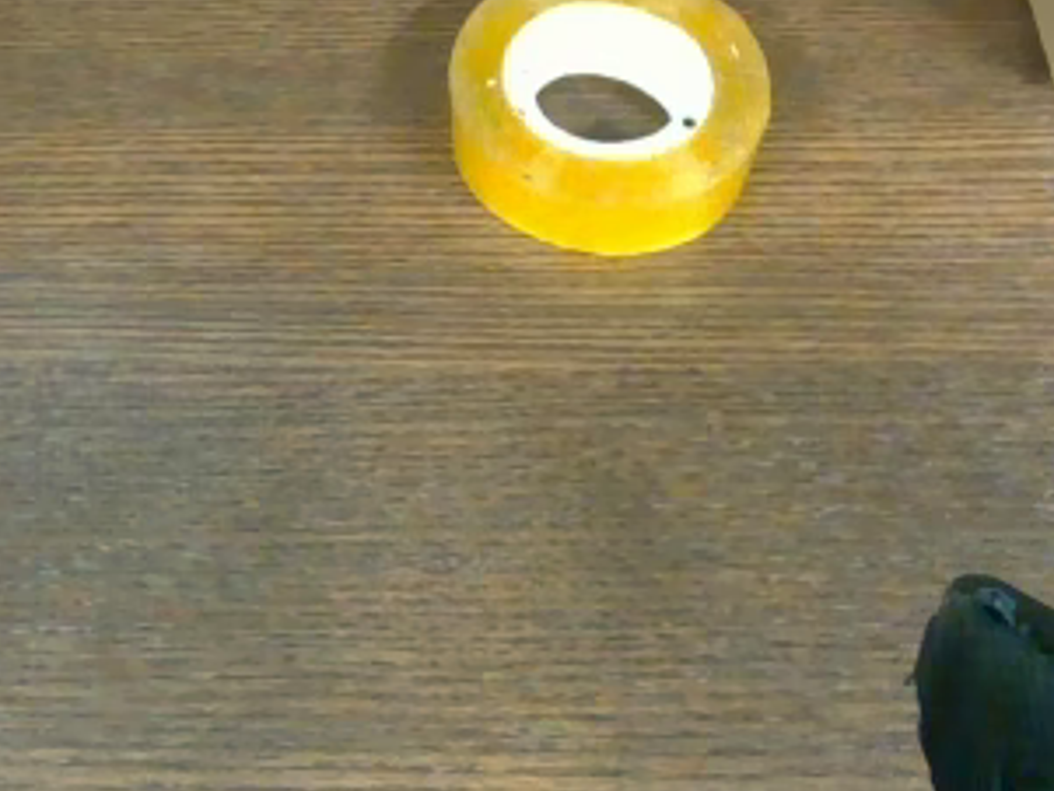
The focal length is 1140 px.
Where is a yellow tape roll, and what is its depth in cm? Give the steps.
Pixel: (618, 22)
Edges: (453, 108), (768, 108)
Size in the image = 768 - 453 = 315 px
Actual size ~ 5.5 cm
Distance = focal length * actual size / size in the image = 1140 * 5.5 / 315 = 19.9 cm
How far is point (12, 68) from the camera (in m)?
0.24
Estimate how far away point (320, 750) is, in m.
0.17
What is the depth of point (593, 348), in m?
0.20
